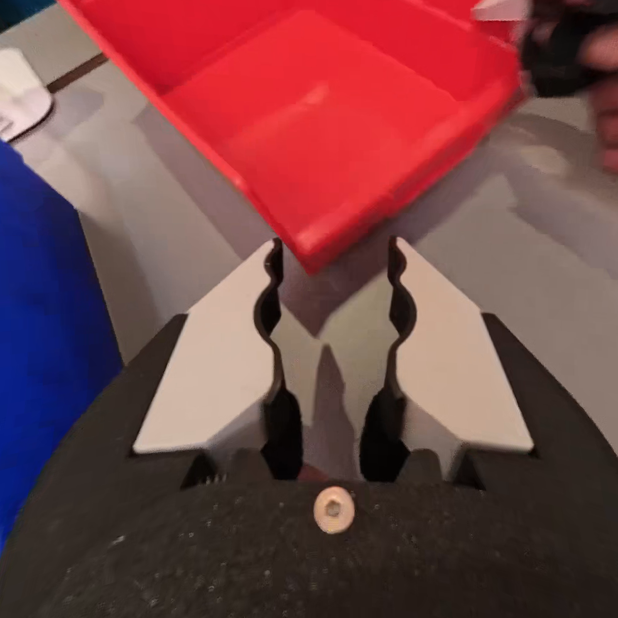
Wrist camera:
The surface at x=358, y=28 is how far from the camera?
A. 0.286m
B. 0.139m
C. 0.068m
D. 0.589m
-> A. 0.286m
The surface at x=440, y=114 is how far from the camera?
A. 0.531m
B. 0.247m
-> B. 0.247m
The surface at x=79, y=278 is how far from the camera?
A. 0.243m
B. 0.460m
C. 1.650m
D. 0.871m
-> A. 0.243m
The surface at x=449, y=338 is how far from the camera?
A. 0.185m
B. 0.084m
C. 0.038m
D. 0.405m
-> B. 0.084m
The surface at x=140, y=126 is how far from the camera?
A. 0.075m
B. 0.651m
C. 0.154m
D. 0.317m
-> D. 0.317m
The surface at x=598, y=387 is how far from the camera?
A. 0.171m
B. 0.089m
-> A. 0.171m
